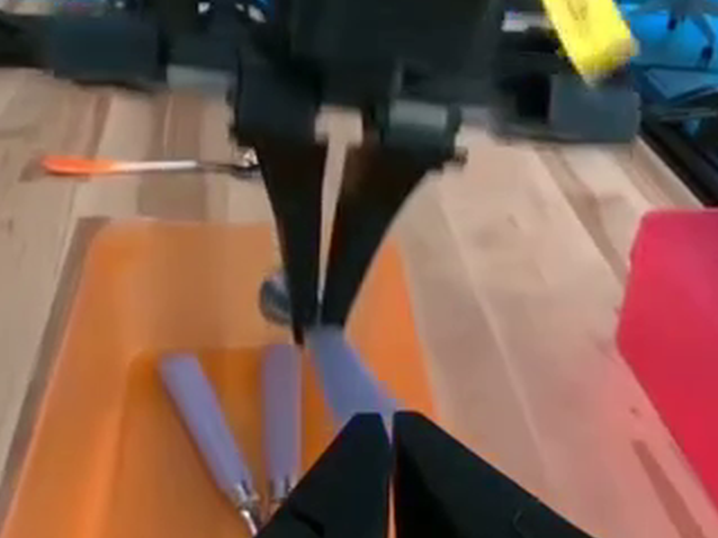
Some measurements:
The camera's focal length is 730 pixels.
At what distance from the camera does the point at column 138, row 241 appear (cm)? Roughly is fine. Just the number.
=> 31
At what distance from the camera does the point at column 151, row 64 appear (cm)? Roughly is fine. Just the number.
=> 21
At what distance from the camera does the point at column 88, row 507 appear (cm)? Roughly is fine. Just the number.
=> 26
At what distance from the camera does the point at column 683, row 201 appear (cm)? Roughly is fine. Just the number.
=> 51
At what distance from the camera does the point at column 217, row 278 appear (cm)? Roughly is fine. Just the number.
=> 33
